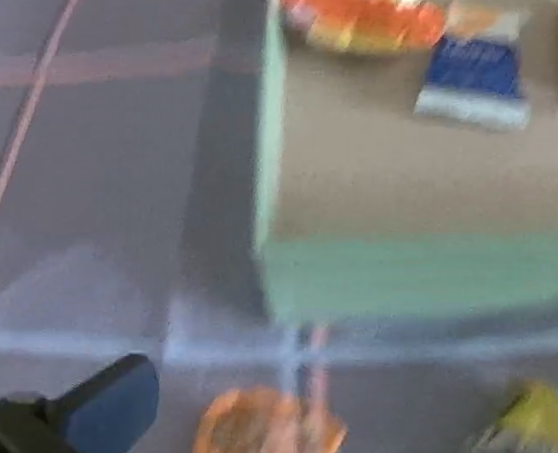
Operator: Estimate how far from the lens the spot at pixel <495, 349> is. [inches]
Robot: About 9.3 inches
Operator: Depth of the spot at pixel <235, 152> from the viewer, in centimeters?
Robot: About 29.8 centimeters
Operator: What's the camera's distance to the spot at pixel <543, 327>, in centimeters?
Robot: About 23.8 centimeters
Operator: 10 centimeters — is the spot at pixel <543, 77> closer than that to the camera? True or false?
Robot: False
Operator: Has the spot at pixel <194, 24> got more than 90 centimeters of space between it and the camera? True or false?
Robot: False
